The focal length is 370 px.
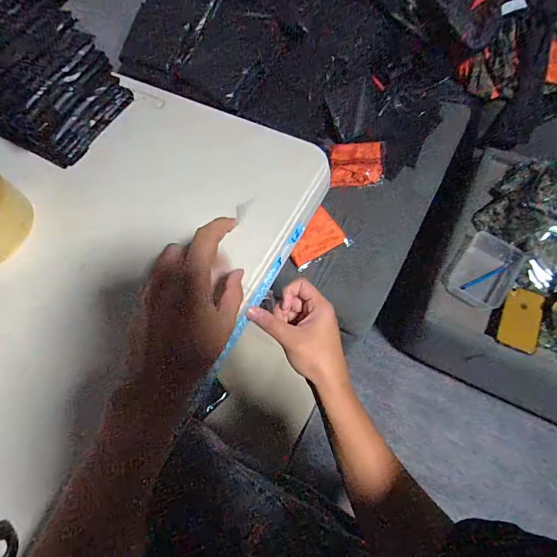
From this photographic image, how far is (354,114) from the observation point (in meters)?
0.883

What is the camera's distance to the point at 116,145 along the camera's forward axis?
508 millimetres

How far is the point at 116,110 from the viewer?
1.689 ft

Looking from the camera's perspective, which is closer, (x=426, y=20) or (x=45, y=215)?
(x=45, y=215)

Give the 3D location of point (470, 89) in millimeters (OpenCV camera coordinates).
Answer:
(502, -496, 957)

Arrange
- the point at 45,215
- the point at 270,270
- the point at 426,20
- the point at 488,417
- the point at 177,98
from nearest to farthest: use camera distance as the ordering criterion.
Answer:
the point at 270,270 → the point at 45,215 → the point at 177,98 → the point at 426,20 → the point at 488,417

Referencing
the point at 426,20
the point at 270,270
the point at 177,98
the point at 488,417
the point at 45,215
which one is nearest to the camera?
the point at 270,270

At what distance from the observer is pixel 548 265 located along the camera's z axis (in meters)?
0.823

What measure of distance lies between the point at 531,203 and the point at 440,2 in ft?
1.713

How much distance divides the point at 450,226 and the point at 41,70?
850 mm

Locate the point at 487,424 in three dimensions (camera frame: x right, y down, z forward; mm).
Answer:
(550, 382, 973)

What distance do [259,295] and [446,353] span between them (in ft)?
2.449

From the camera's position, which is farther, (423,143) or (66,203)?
(423,143)

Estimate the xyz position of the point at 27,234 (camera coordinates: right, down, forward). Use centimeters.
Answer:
(-31.3, -5.5, 46.1)

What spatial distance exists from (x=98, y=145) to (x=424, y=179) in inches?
29.60

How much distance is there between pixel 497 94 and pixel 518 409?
0.798 m

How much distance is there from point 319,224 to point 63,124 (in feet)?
1.669

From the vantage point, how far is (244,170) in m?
0.502

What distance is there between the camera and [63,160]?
48.1cm

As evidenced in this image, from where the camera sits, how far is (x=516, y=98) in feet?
3.050

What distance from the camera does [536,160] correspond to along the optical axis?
0.892 meters

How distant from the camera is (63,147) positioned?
1.554ft

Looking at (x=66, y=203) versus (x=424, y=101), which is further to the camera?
(x=424, y=101)
